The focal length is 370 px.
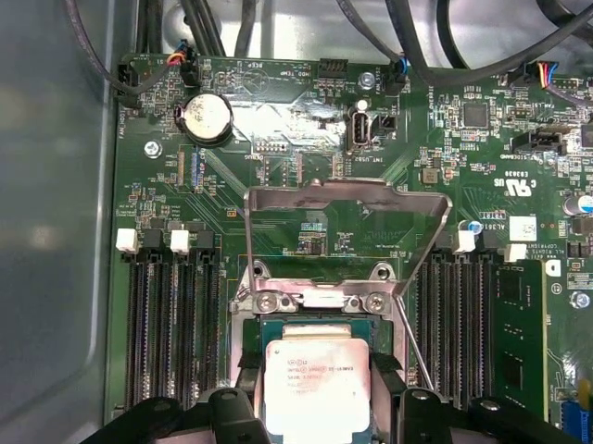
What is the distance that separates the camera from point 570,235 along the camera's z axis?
0.170 m

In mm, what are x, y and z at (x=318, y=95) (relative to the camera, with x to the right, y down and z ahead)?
(11, -60, 167)

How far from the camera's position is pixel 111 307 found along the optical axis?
6.06 inches

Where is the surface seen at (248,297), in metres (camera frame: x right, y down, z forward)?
(-0.020, 0.030, 0.158)

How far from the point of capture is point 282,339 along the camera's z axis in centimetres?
15.0

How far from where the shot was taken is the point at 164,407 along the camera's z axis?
96 millimetres

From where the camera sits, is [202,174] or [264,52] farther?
[264,52]

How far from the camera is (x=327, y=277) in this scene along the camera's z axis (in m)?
0.163

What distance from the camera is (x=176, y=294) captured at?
15.5 centimetres

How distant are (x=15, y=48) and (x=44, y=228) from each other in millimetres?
51

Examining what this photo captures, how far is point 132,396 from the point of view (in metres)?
0.154

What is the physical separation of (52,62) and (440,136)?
0.508 feet

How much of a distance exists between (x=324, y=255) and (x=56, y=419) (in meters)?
0.115

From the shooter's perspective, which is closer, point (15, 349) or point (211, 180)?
point (15, 349)

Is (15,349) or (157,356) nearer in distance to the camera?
(15,349)

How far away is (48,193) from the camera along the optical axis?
0.116 metres

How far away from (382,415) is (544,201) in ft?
0.411
